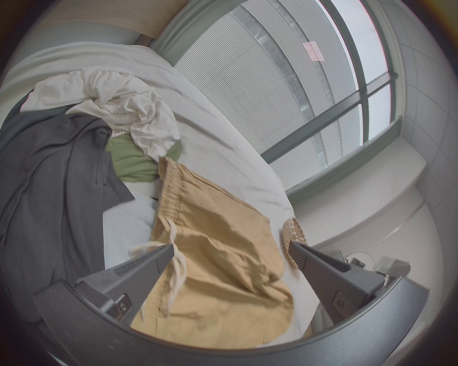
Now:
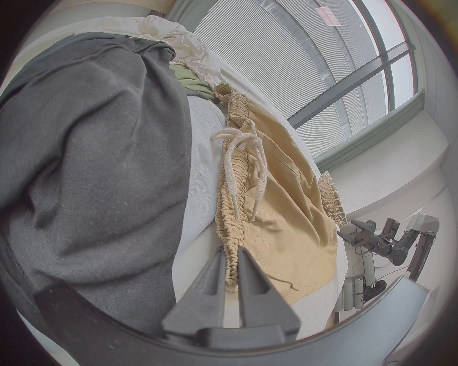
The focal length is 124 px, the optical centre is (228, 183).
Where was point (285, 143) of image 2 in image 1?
[222, 230]
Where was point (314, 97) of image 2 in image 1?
[291, 131]
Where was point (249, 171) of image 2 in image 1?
[169, 276]
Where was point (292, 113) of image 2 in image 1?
[268, 146]
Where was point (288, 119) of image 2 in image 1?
[264, 153]
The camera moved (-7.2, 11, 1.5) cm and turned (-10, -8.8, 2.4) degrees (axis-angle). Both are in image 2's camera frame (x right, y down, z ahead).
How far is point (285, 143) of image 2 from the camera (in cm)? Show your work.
Same point in image 1: (222, 230)
Lens distortion: too large to triangulate
Depth by eye ≈ 19.3 cm
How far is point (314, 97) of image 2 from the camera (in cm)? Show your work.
Same point in image 1: (291, 131)
Lens distortion: too large to triangulate
Depth by eye ≈ 101.7 cm
